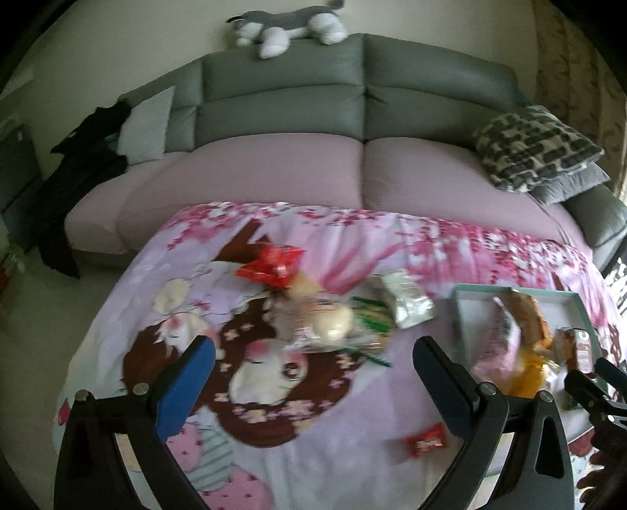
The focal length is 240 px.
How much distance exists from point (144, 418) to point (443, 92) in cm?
118.1

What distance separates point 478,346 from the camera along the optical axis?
0.759ft

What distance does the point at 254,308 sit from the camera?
0.953 feet

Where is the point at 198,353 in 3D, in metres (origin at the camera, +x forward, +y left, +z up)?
(0.090, 0.049, -0.035)

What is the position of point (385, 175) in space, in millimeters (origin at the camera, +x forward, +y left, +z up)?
(555, -183, 239)

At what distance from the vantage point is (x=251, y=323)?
27.8 cm

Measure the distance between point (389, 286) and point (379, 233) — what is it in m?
0.132

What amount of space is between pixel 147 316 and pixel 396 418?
335 mm

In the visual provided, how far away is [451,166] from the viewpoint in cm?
55.8

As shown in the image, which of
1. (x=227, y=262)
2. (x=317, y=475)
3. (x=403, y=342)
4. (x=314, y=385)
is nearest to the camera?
(x=317, y=475)

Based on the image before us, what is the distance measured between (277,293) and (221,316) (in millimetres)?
78

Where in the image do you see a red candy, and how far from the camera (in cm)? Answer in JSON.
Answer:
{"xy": [427, 445], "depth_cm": 15.9}

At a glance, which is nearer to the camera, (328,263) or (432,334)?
(432,334)

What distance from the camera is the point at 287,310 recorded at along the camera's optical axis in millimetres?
292

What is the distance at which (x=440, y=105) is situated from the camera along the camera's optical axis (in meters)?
0.699

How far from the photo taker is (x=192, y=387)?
81mm

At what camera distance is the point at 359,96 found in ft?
2.571

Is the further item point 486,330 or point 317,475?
point 486,330
